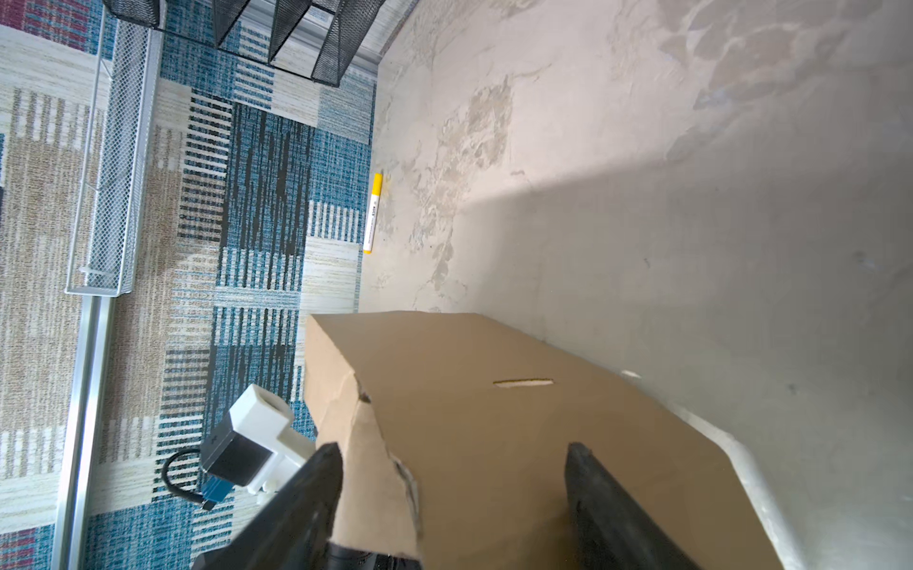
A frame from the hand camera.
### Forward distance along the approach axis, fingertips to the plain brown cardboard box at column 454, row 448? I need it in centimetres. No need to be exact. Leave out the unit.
1

